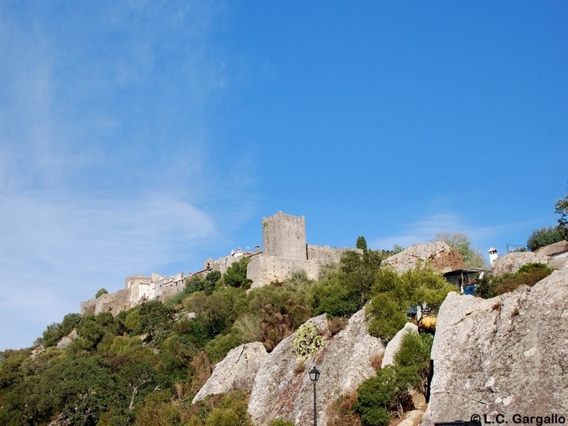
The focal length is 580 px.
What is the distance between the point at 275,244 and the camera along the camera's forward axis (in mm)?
61500

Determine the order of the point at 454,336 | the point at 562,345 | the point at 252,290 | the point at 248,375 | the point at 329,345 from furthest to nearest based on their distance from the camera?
the point at 252,290 > the point at 248,375 > the point at 329,345 > the point at 454,336 > the point at 562,345

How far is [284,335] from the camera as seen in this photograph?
95.1 feet

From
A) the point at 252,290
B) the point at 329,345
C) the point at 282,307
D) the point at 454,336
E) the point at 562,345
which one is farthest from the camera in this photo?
the point at 252,290

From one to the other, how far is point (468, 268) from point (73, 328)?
61146 mm

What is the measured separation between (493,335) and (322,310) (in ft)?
40.4

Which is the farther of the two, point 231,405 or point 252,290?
point 252,290

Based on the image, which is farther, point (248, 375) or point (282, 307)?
point (282, 307)

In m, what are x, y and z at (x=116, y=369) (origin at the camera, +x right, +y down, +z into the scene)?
(-11.64, 10.85, 40.12)

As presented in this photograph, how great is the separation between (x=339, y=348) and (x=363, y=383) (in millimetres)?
3498

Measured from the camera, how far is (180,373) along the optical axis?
3628 cm

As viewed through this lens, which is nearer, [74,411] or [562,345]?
[562,345]

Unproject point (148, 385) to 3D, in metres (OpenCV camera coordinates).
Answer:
(-8.15, 10.32, 34.69)

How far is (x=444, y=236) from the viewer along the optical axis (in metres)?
52.7

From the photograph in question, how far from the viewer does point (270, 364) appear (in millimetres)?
24406

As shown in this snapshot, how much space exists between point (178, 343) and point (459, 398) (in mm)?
29342

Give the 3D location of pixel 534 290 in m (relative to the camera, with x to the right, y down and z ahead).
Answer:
(5.88, 1.80, 13.55)

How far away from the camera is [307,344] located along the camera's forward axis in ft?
76.6

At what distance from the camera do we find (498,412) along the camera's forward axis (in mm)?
11906

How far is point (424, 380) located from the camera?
57.3 feet

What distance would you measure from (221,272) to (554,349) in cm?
5679

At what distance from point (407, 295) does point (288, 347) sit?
5.96m

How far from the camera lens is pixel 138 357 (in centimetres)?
4228
